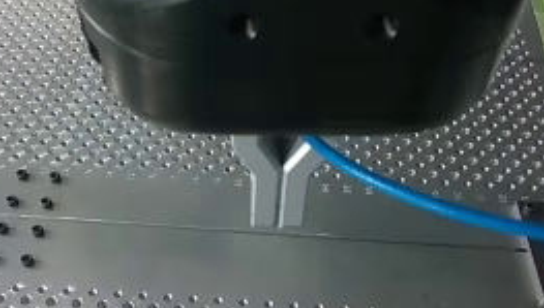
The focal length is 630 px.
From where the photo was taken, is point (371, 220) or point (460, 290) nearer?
point (460, 290)

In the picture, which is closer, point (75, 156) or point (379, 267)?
point (379, 267)

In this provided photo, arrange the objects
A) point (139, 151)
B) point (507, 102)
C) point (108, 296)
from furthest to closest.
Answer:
point (507, 102), point (139, 151), point (108, 296)

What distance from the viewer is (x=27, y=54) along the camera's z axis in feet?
2.230

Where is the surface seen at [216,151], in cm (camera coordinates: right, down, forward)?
(-5.4, -0.2, 60.1)

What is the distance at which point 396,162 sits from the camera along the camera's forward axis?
0.607 metres

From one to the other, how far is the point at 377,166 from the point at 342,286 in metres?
0.140

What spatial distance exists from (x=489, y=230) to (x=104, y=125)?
37.1 centimetres

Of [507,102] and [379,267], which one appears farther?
[507,102]

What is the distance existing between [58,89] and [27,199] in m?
0.146

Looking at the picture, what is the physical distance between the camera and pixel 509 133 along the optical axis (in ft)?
2.112

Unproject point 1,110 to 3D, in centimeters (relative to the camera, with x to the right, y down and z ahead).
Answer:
(-27.2, -4.4, 61.9)

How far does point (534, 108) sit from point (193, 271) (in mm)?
400

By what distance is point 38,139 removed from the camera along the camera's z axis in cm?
59.6

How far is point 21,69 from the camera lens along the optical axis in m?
0.663

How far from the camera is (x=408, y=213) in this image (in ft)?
1.855

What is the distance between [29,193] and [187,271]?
165 mm

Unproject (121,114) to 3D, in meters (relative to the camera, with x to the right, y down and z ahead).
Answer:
(-0.152, -0.040, 0.626)

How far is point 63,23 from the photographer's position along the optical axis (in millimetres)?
720

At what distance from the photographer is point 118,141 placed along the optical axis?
0.601 metres

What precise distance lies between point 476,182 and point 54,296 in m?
0.387

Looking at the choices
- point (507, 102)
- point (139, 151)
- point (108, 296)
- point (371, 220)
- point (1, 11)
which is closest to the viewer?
point (108, 296)

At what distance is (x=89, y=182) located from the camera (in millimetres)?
563
